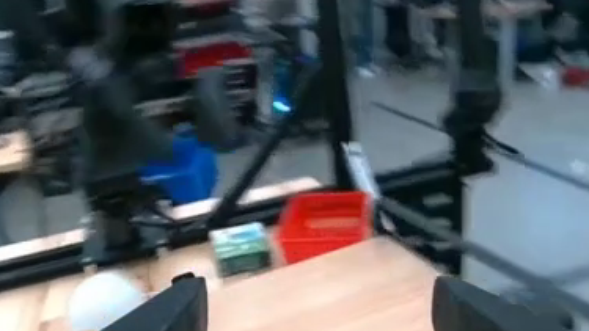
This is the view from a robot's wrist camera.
If you stretched a string from pixel 533,27 straight to pixel 498,189, how long would it be?
[1] 2.68 metres [2] 5.55 metres

1

How far does pixel 585,156 lie from the point of view of this shot?
[1] 1.48 metres [2] 3.16 metres

2

Say which is more distant from the camera: pixel 432,41 or pixel 498,189.
[1] pixel 432,41 [2] pixel 498,189

1

Based on this photo, what's the distance between pixel 415,269 and pixel 585,156?
[1] 1.94 metres [2] 3.27 metres

2

Distance of pixel 85,90 from the lens?
[1] 0.60 metres [2] 0.34 metres

2

What's the range from the camera to pixel 415,269?
[1] 0.21 metres [2] 0.35 metres

2

